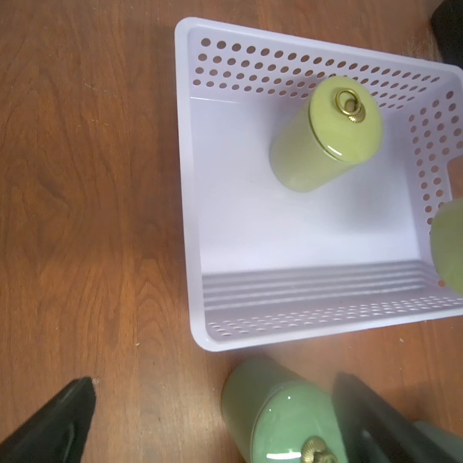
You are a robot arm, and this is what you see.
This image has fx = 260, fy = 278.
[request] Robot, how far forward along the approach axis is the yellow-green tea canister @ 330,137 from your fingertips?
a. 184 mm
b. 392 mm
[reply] a
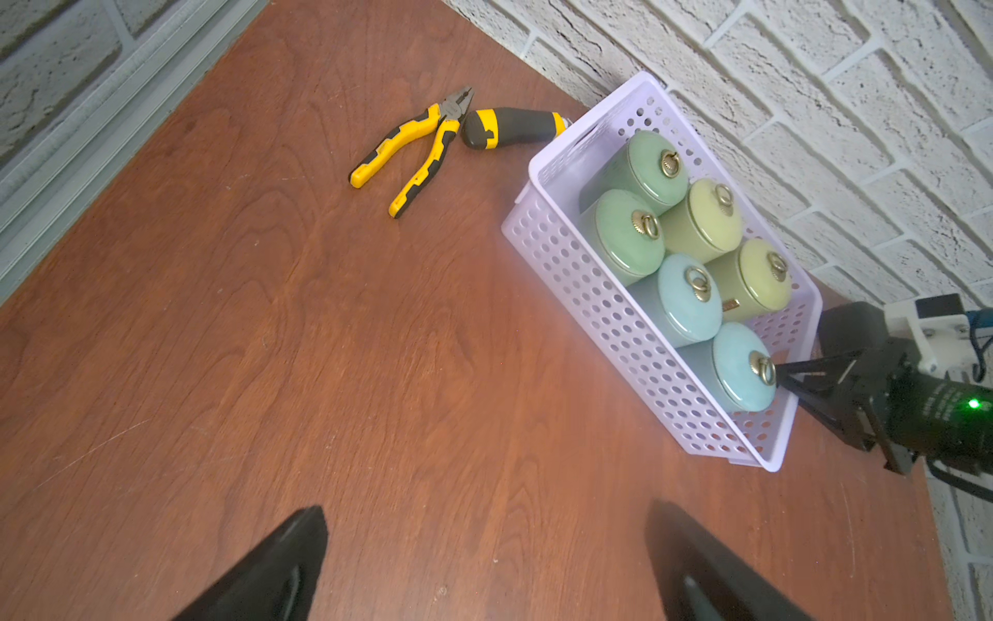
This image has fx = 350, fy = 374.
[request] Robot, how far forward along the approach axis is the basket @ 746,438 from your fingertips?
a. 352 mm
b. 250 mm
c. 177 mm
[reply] c
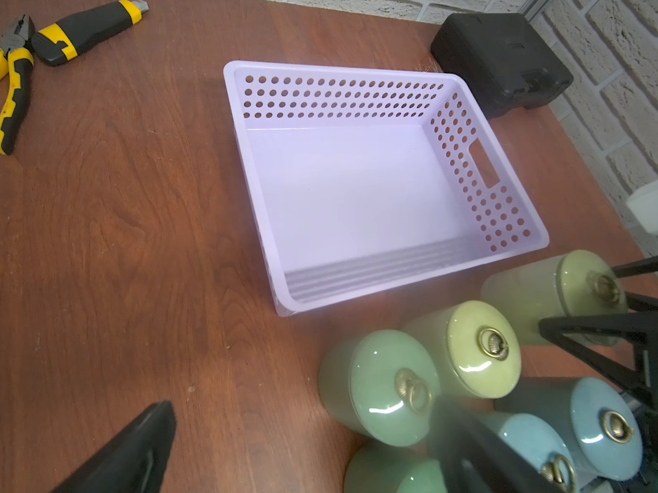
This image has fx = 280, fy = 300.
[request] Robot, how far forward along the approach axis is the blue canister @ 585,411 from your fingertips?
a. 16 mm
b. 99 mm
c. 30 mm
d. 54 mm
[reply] b
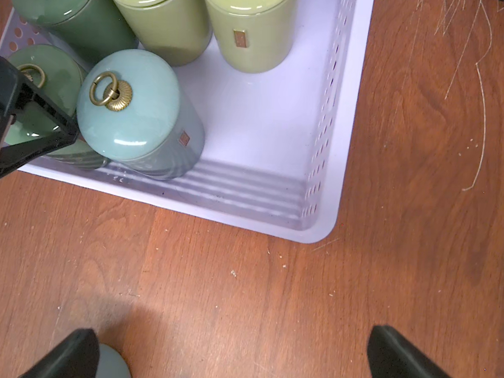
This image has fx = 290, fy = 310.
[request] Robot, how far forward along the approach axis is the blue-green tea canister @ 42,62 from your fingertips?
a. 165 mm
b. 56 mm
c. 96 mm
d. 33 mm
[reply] a
